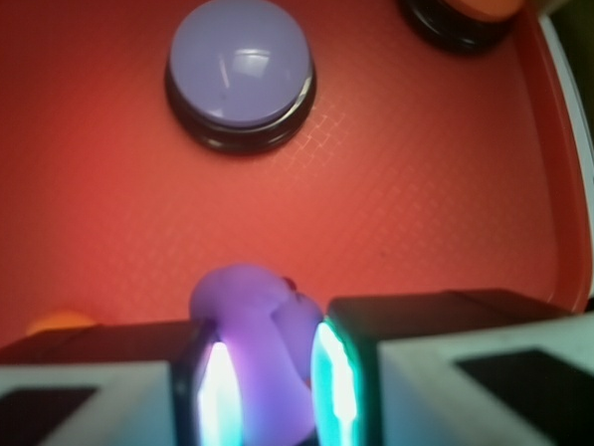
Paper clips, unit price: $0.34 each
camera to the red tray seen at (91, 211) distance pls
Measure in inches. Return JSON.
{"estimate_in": 7.1}

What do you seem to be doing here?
picking up or placing a purple object

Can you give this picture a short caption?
A gripper closes around a purple object above a red tray with round push buttons on it.

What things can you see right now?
red tray, lavender button, orange-topped button, purple object, orange item, gripper fingers

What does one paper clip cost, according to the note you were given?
$0.34

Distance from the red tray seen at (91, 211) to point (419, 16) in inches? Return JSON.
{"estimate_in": 9.3}

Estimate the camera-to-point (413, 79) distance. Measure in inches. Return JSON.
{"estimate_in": 8.5}

